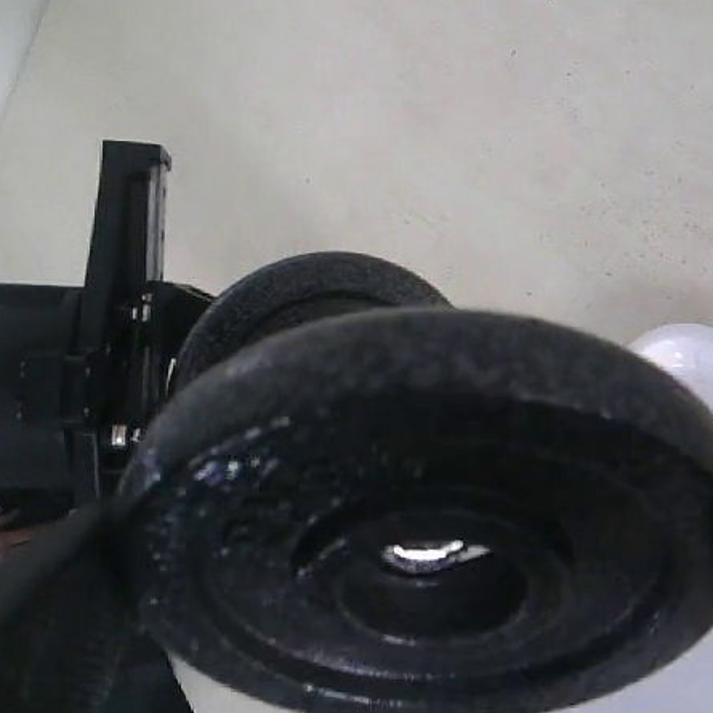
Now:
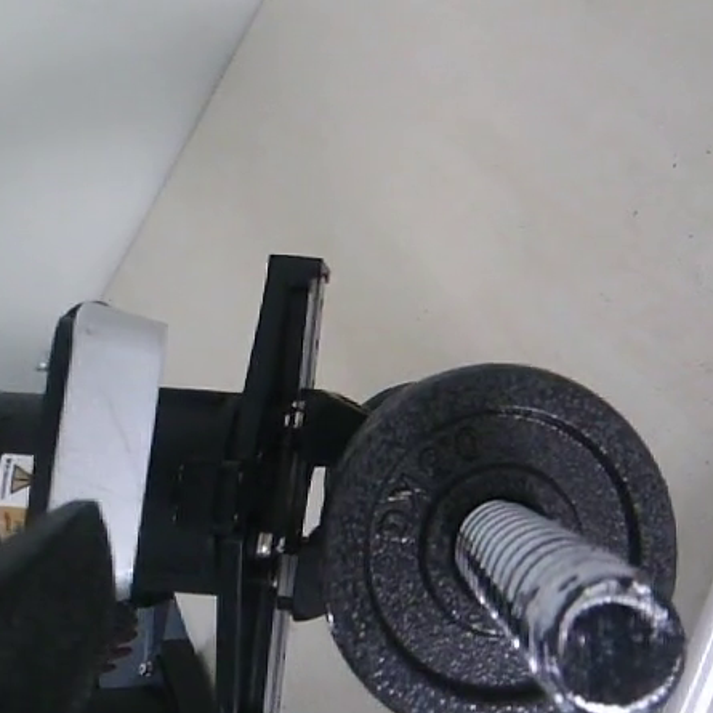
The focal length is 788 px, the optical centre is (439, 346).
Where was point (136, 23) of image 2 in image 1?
out of view
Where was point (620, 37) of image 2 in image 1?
out of view
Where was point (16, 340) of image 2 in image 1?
out of view
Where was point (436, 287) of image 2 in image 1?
[316, 152]
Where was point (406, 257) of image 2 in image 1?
[283, 122]
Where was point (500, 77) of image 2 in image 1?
out of view
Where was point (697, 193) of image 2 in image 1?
[573, 26]
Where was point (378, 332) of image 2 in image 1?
[261, 205]
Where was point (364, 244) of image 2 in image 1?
[239, 111]
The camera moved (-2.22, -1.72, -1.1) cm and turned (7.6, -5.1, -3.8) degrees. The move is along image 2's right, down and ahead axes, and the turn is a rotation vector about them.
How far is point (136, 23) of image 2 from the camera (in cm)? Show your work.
Same point in image 1: out of view, so can't triangulate
Depth ≈ 67.6 cm
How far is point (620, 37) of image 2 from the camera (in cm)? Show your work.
Same point in image 1: out of view, so can't triangulate
Depth ≈ 42.0 cm
